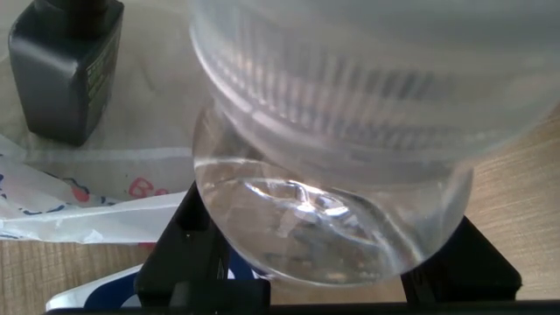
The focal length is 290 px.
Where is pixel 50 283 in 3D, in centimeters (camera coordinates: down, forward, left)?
(7.8, 17.1, 14.0)

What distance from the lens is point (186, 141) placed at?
0.263 meters

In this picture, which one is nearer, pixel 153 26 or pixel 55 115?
pixel 55 115

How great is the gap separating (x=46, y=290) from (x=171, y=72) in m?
0.201

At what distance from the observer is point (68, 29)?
0.138 metres

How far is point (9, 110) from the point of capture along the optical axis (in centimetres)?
19.4

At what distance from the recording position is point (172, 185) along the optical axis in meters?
0.239

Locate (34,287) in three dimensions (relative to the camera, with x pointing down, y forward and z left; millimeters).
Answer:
(79, 167, 146)

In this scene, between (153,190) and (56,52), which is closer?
(56,52)

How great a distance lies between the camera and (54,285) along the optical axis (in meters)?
0.172

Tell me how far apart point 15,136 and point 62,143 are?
0.026 metres

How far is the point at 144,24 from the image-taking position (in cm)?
28.7

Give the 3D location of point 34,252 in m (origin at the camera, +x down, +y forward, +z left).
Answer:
(0.060, 0.173, 0.151)

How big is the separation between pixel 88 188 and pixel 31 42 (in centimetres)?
10.7

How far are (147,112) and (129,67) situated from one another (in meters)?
0.051

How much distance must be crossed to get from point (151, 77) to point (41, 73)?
0.432ft

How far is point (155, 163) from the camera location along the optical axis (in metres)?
0.240

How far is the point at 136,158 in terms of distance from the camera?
0.233 m

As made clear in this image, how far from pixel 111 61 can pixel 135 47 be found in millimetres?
106

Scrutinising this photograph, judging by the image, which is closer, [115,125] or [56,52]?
[56,52]

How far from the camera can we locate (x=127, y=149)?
23.2 cm
